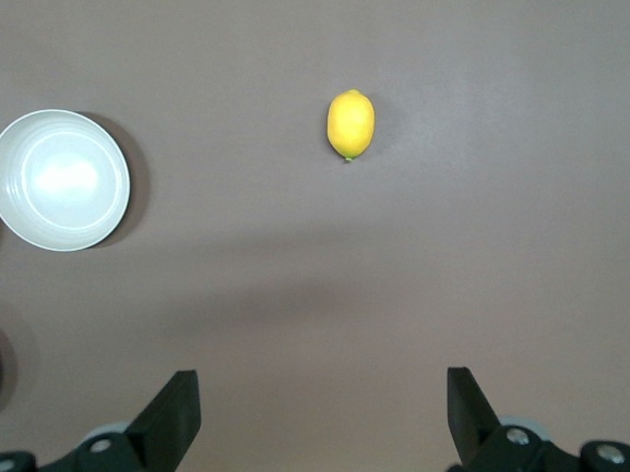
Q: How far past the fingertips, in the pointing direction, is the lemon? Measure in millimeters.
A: Around 394 millimeters
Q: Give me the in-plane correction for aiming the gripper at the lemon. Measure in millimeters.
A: Right by 13 millimeters and up by 150 millimeters
